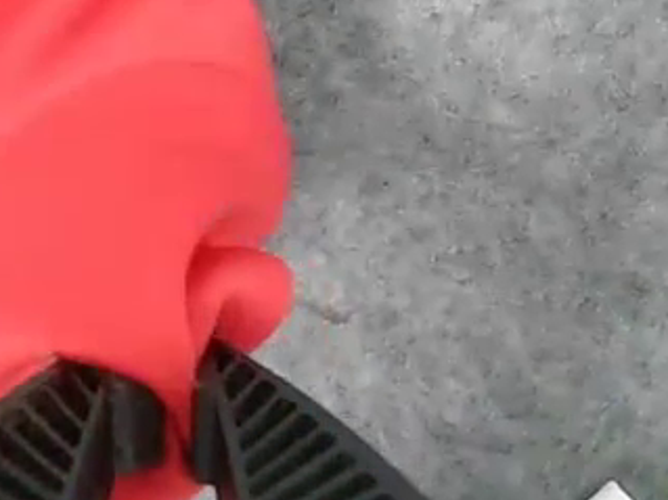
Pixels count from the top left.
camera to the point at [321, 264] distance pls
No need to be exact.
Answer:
256 mm
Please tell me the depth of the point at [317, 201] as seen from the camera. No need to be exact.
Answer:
254 mm
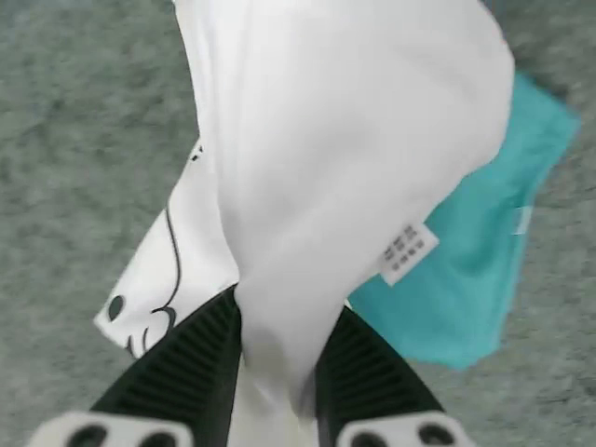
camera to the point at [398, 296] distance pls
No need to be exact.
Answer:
223 mm
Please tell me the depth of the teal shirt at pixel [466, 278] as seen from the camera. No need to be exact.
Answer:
215 mm
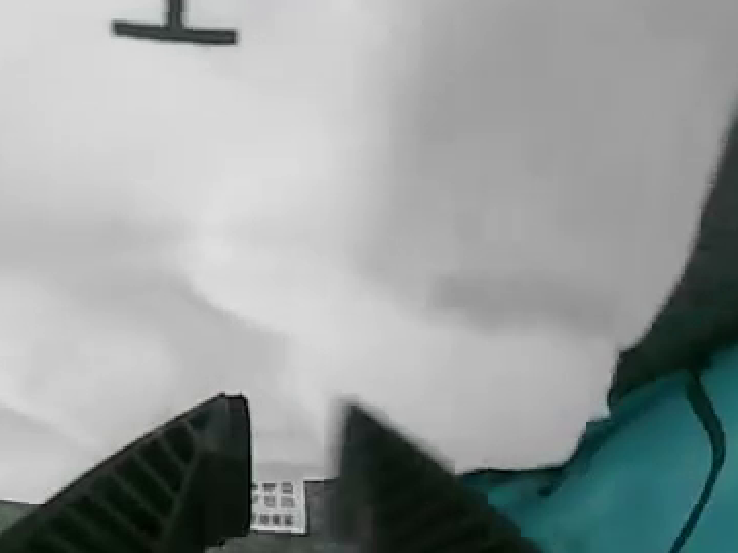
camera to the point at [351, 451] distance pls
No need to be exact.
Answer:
120 mm
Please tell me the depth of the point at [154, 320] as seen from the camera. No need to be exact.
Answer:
169 mm
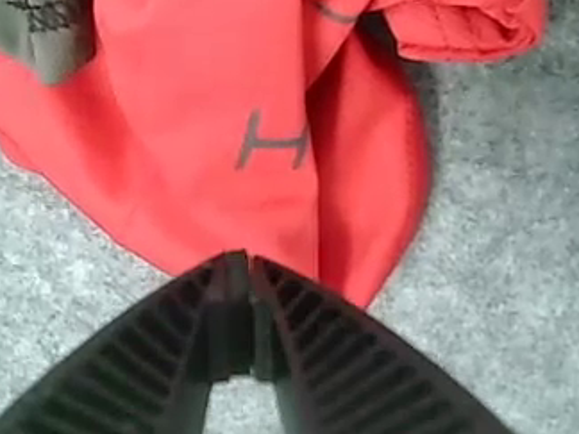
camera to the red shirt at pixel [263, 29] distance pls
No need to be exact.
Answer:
147 mm
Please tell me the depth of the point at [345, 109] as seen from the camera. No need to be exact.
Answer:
183 mm
